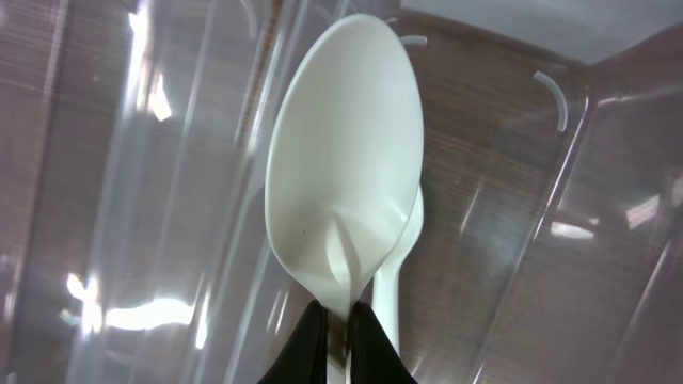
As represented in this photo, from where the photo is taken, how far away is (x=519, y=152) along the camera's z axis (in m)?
0.173

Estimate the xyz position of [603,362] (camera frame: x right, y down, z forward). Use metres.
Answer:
(0.141, 0.091, 0.183)

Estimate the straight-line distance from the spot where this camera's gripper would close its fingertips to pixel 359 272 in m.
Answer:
0.014

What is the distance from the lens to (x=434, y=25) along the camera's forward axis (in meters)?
0.167

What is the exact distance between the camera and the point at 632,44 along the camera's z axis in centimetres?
16.3

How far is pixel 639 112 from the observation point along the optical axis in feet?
0.546

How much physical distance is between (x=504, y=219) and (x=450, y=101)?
0.066 m

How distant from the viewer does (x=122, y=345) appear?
0.204 m

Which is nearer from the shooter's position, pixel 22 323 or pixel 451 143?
pixel 451 143

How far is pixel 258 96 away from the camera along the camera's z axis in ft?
0.590

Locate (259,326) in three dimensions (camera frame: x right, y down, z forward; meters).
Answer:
(-0.044, 0.077, 0.196)

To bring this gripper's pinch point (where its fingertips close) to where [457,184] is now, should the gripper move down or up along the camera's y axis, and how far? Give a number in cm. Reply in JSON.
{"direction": "up", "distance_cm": 3.8}

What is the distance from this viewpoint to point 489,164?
6.88 inches

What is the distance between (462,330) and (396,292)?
42 millimetres

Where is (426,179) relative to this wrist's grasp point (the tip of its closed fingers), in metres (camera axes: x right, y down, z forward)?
(0.045, -0.041, 0.083)

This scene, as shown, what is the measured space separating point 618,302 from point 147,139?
26.4 centimetres

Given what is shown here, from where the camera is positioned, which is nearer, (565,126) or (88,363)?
(565,126)

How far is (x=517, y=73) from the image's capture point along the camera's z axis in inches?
6.62

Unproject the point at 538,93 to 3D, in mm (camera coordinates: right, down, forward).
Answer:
(98, -48, 169)

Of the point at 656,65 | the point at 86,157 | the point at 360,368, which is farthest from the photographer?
the point at 86,157

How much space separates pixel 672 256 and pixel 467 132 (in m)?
0.121

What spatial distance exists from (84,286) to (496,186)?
23.9 cm

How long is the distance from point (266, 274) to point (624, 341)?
19.4cm

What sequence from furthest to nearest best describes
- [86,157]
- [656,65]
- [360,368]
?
[86,157] → [656,65] → [360,368]

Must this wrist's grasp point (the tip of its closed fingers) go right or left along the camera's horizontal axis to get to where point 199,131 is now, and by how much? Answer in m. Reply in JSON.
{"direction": "left", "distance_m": 0.074}

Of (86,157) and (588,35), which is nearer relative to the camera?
(588,35)

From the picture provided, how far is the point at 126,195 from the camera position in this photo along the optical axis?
19.2 cm
